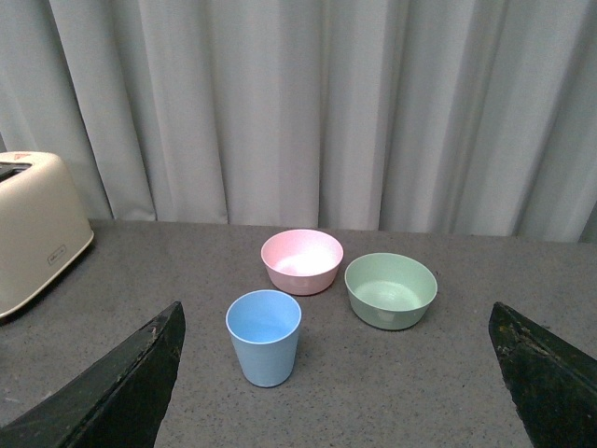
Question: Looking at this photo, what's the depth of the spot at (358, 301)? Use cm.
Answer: ~46.3 centimetres

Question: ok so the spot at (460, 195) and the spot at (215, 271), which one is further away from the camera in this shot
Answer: The spot at (460, 195)

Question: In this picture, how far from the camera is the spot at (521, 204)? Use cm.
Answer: ~65.0 centimetres

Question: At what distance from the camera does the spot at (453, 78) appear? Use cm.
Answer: ~55.0 centimetres

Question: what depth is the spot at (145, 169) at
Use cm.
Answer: ~67.4 centimetres

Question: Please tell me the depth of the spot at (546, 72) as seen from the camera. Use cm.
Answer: ~53.8 centimetres

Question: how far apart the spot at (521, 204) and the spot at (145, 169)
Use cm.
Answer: ~67.7 centimetres

